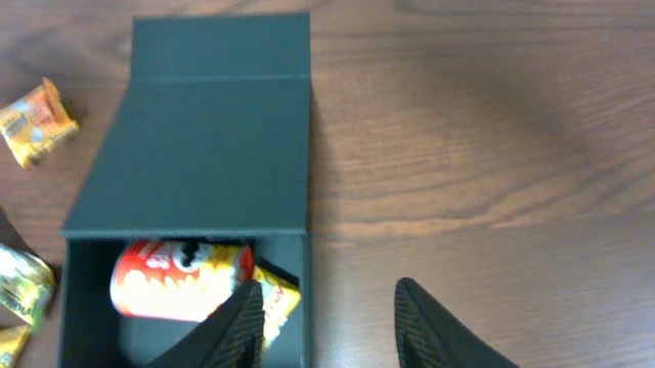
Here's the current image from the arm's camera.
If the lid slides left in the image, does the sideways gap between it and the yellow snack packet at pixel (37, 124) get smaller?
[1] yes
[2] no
1
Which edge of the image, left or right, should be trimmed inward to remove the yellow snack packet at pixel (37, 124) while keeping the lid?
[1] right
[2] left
2
